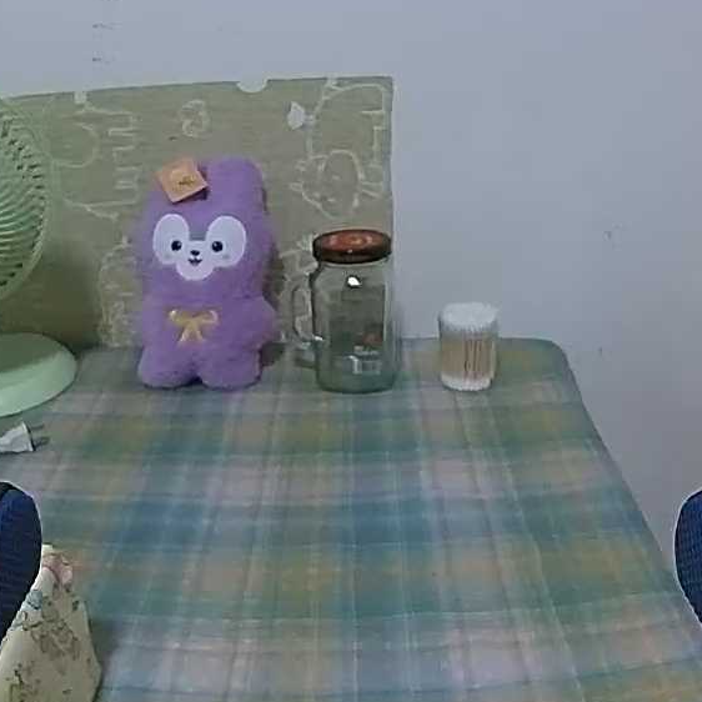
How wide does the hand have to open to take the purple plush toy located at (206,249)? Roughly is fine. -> The purple plush toy located at (206,249): about 0.12 metres.
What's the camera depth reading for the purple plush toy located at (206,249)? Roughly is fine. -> 0.72 metres, roughly.
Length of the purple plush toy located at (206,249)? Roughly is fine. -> It measures roughly 0.22 metres.
